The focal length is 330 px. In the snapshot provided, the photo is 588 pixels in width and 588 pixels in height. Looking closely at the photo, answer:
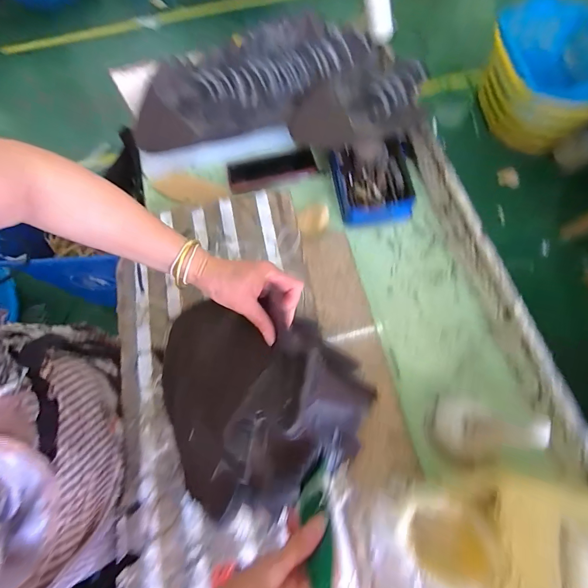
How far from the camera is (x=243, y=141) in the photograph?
25.08 inches

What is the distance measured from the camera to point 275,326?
0.362 m

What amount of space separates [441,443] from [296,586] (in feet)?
0.866

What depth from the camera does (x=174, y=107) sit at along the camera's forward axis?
2.120 feet

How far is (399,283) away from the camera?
0.566 meters

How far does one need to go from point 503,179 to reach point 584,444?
4.700 feet

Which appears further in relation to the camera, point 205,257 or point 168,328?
point 168,328

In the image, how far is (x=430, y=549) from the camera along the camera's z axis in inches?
13.76

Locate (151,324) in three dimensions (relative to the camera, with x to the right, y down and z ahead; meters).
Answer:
(-0.219, 0.047, 0.516)

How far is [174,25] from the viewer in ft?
6.446

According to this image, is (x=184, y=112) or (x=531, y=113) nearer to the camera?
(x=184, y=112)

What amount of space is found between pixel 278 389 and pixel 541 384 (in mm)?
341

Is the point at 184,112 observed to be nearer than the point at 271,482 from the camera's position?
No

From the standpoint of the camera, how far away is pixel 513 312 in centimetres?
47.4

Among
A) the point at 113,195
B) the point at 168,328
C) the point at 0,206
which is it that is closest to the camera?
the point at 0,206

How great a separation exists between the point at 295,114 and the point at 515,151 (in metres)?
1.414

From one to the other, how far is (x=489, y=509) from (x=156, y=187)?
0.705m

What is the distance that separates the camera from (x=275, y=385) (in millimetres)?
350

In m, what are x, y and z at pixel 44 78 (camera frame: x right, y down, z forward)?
(-1.573, -1.356, 2.107)

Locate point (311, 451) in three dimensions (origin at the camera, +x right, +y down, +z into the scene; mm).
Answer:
(20, 177, 374)

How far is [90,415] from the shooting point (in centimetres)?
39.2

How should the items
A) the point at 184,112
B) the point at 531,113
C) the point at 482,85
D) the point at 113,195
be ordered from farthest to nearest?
the point at 482,85, the point at 531,113, the point at 184,112, the point at 113,195

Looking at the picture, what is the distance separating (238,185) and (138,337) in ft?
1.039
